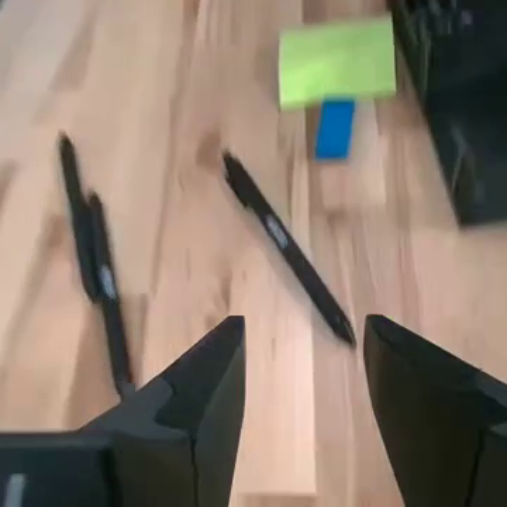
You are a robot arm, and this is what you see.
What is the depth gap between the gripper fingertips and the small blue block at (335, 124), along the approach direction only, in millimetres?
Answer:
About 193 millimetres.
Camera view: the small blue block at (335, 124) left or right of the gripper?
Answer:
For the small blue block at (335, 124), it's right.
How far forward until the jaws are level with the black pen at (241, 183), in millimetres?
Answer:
Looks like 178 millimetres.
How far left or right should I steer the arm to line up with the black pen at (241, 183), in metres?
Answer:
Probably 0.026 metres to the left.
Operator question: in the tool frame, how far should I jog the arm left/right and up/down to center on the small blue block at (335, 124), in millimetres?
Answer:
You'd move 31 millimetres to the right and 33 millimetres up.
